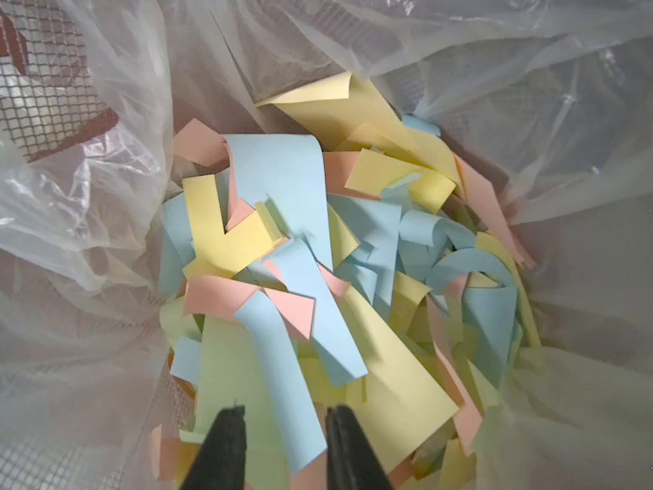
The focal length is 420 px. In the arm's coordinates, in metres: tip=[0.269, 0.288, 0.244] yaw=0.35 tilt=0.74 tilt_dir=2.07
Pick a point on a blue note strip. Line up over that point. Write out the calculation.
Blue note strip: at (282, 378)
Where the gripper would land: (318, 380)
Gap right in the image ≈ -0.013 m
Gap up in the image ≈ 0.002 m
Image right, in the arm's axes = (cos(yaw), sin(yaw)) = (cos(0.35), sin(0.35)) = (0.939, 0.343)
Image up, in the arm's axes = (-sin(yaw), cos(yaw)) = (-0.343, 0.939)
Move = gap right · image right + gap up · image up = -0.013 · (0.939, 0.343) + 0.002 · (-0.343, 0.939) = (-0.013, -0.003) m
New position = tip + move = (0.269, 0.288) + (-0.013, -0.003) = (0.256, 0.285) m
Length of the move = √((-0.013)² + (-0.003)²) = 0.013 m
Lined up to begin with (within 0.02 m)? 0.013 < 0.02, so yes
